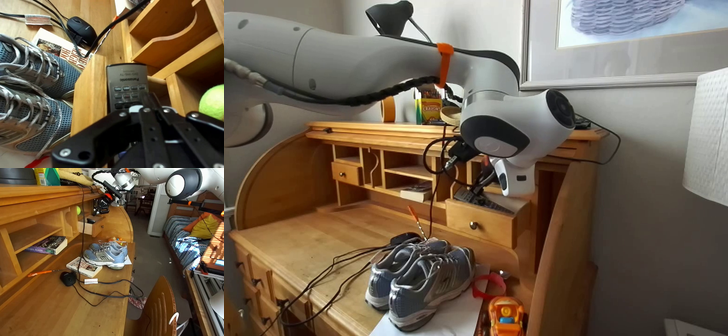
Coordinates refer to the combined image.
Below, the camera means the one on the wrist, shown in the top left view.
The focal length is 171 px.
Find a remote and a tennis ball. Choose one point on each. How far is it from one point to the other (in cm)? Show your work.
Remote: pixel (127, 80), depth ≈ 17.2 cm
Tennis ball: pixel (222, 103), depth ≈ 18.9 cm
Offset across the image ≈ 10.9 cm
Depth offset = 18.9 − 17.2 = 1.7 cm
Straight-line distance = √(offset across the image² + depth offset²) = √(10.9² + 1.7²) = 11.0 cm
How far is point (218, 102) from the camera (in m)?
0.193
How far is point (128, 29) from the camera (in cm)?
38.0
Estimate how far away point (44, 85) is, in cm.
32.2
